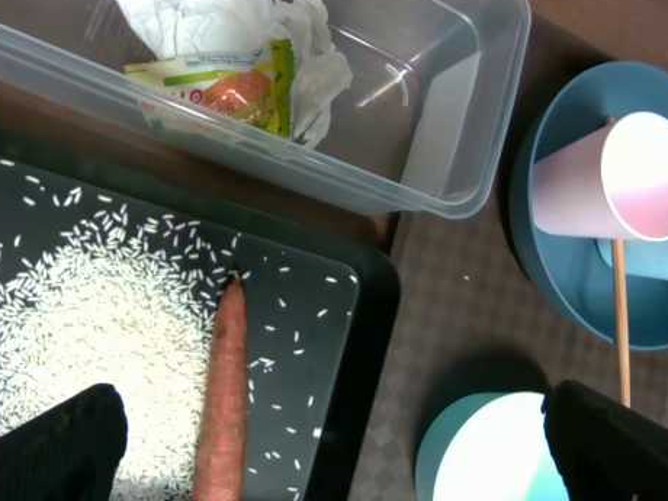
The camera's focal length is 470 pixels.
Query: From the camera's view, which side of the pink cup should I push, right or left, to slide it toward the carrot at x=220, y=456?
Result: right
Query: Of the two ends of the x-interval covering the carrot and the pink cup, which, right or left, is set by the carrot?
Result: left
